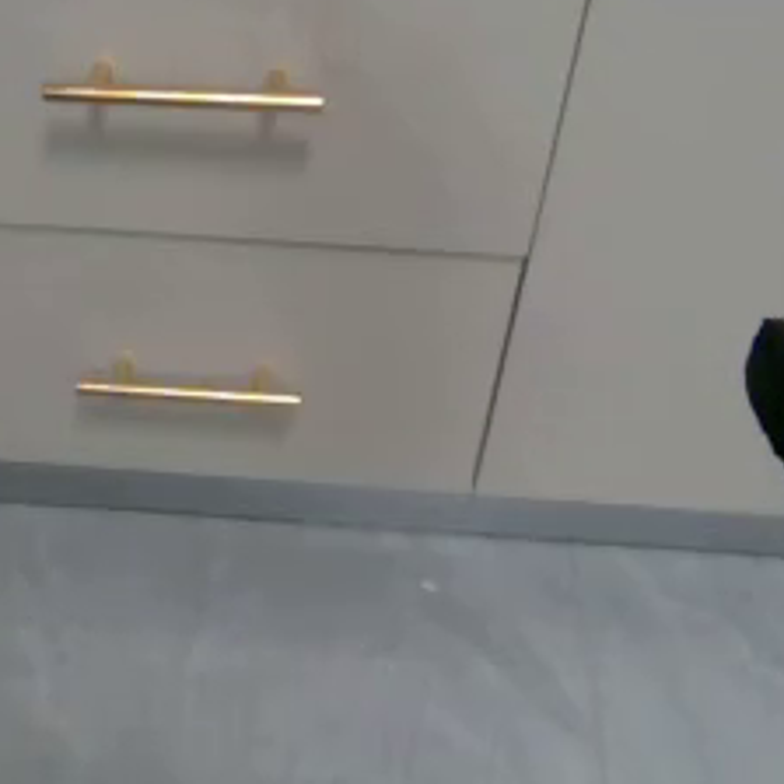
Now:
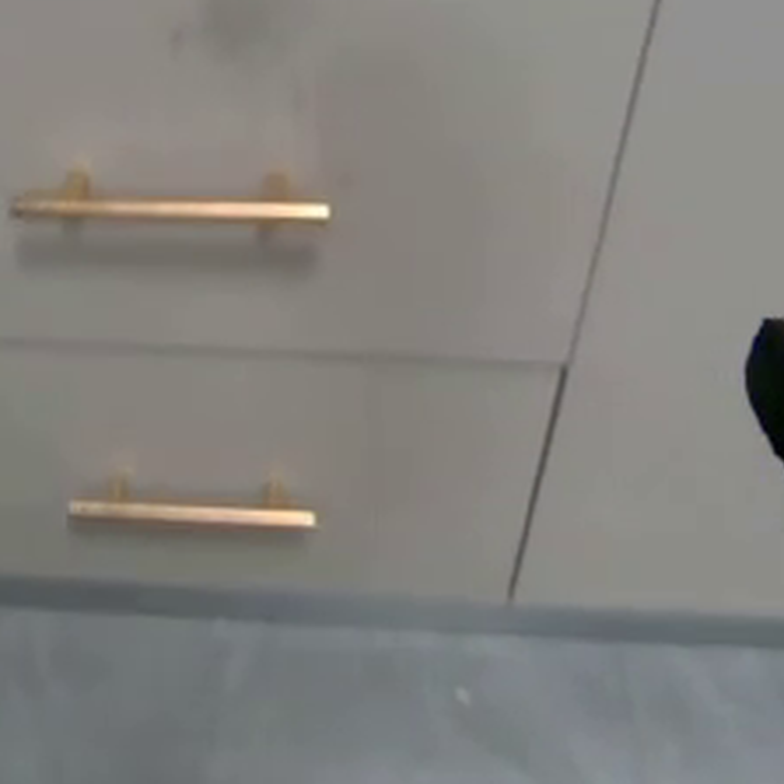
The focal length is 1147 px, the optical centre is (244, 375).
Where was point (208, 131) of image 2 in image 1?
[217, 29]
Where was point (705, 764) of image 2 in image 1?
[647, 645]
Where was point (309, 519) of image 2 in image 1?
[295, 401]
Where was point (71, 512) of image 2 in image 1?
[79, 391]
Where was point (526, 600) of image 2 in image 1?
[489, 488]
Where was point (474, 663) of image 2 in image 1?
[440, 556]
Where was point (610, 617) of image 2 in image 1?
[566, 520]
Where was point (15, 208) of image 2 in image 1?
[46, 93]
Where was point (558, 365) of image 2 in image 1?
[519, 258]
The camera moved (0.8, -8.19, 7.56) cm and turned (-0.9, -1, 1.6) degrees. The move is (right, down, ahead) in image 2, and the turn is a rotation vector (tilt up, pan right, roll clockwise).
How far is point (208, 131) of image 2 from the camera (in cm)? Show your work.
Match in image 1: (217, 29)
Lens distortion: small
Corrected for the turn = (217, 29) rotated by (0.9, 1, -1.6) degrees = (227, 10)
Shift in y = 10 − 131 = -121 px
Pixels from centre = 10 − 375 = -365 px
Depth = (focal length × move down − pixels from centre × move ahead) ÷ shift = (1147 × (-8.19) − (-365) × 7.56) ÷ (-121) = (-9393.93 − (-2759.4)) ÷ (-121) = -6634.53 ÷ (-121) = 54.8 cm
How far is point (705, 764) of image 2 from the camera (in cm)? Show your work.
Match in image 1: (647, 645)
Lens distortion: small
Corrected for the turn = (647, 645) rotated by (0.9, 1, -1.6) degrees = (675, 616)
Shift in y = 616 − 764 = -148 px
Pixels from centre = 616 − 375 = 241 px
Depth = (focal length × move down − pixels from centre × move ahead) ÷ shift = (1147 × (-8.19) − 241 × 7.56) ÷ (-148) = (-9393.93 − 1821.96) ÷ (-148) = -11215.89 ÷ (-148) = 75.8 cm
